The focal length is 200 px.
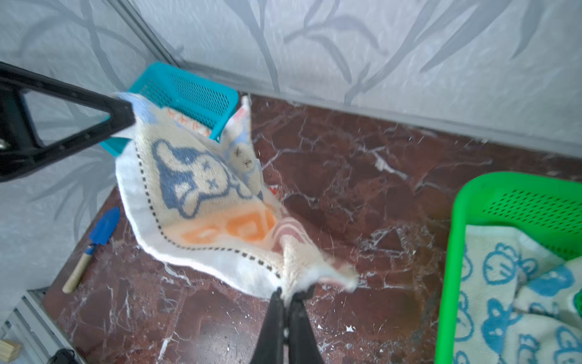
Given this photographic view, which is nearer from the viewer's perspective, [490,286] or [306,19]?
[490,286]

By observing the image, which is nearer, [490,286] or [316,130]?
[490,286]

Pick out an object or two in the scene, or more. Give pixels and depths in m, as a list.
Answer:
- small blue trowel [101, 233]: 0.544 m

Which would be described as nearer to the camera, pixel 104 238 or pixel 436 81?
pixel 436 81

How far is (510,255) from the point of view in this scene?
0.306 m

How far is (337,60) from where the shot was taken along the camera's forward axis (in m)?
0.435

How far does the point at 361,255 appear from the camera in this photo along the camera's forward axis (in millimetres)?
380

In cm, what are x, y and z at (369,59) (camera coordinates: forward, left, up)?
(40.4, -17.0, 22.8)

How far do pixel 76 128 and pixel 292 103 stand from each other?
579 mm

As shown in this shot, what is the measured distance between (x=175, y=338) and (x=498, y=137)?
73.1 centimetres

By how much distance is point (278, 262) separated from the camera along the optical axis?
0.093m

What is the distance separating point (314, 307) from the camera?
370mm

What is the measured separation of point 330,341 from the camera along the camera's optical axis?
347 millimetres

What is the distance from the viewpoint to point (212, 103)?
1.822 ft

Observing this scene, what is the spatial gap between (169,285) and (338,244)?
1.239 feet

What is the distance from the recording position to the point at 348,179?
0.435 m

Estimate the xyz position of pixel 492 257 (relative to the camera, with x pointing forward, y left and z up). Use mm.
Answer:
(317, -324, -107)

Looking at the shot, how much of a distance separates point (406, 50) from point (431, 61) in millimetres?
47
